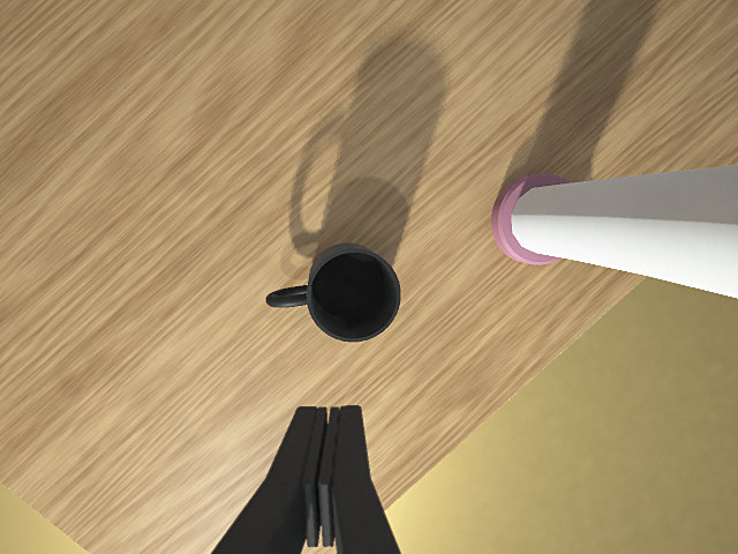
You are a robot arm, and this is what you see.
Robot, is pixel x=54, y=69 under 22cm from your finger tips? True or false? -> false
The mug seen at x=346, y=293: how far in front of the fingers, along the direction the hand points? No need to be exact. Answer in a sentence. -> That'd be 32cm.
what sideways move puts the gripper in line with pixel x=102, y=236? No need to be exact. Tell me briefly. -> Estimate: 24cm left.
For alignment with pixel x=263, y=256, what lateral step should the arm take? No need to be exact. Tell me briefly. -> Roughly 9cm left for pixel x=263, y=256.
